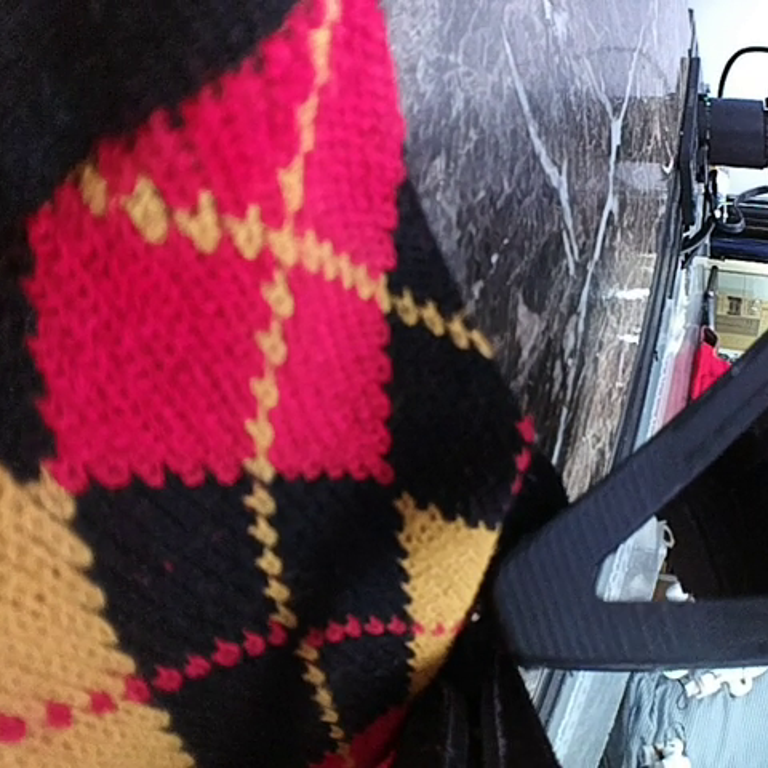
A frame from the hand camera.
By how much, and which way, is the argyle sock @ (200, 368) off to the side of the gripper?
23 mm to the left

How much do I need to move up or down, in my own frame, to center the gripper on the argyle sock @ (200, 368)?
68 mm up

